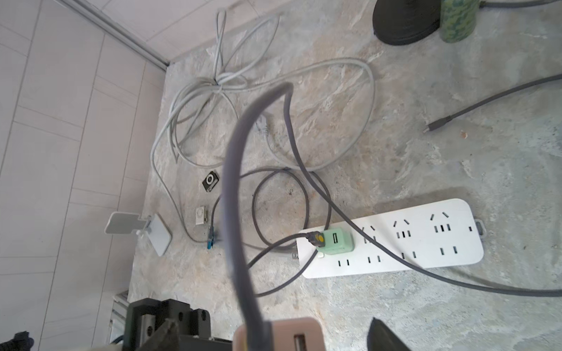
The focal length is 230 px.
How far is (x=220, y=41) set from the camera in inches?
24.64

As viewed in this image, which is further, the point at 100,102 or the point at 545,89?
the point at 100,102

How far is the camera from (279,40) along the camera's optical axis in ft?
1.804

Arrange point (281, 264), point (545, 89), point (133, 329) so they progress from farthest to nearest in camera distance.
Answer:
point (281, 264) → point (545, 89) → point (133, 329)

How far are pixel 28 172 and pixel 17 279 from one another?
0.242m

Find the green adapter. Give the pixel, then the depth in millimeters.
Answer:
[335,243], 315 millimeters

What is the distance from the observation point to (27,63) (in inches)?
21.41

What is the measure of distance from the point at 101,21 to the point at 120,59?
89 millimetres

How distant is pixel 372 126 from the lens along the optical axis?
0.396m

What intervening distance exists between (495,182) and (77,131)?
2.892ft

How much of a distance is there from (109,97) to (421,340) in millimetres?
887

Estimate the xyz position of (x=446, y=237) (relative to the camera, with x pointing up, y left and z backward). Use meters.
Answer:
(-0.072, -0.198, -0.287)

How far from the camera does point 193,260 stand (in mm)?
543

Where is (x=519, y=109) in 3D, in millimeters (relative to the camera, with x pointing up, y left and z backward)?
(72, -288, -307)

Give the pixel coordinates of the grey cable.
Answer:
(235,199)

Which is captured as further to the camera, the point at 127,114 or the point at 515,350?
the point at 127,114

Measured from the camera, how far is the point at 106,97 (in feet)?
2.214

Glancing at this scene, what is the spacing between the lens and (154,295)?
59.1cm

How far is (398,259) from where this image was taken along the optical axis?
305 millimetres
